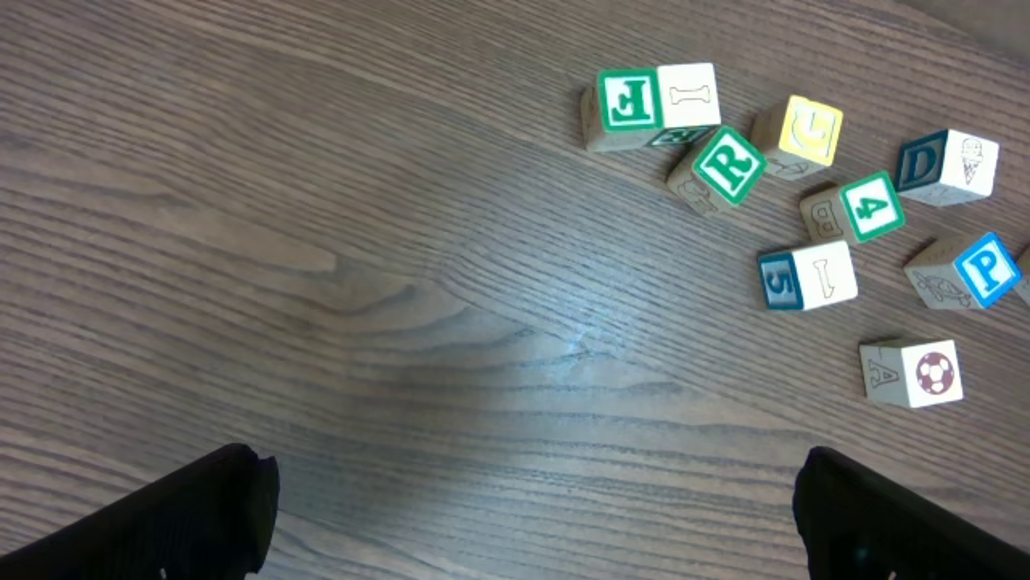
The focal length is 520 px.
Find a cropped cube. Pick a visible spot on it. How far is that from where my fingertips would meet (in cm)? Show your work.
Where the fingertips would meet: pixel (512, 477), depth ≈ 9.5 cm
Cropped cube: pixel (945, 161), depth ≈ 26.8 cm
Ahead = object depth - fingertip depth = 26.8 - 9.5 = 17.3 cm
Right of the fingertips ≈ 22.3 cm
Down from the fingertips ≈ -10.1 cm
Straight-line distance = √(ahead² + right² + down²) = √(17.3² + 22.3² + (-10.1)²) = 30.0 cm
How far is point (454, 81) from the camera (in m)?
0.266
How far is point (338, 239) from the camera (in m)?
0.254
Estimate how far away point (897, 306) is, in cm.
29.4
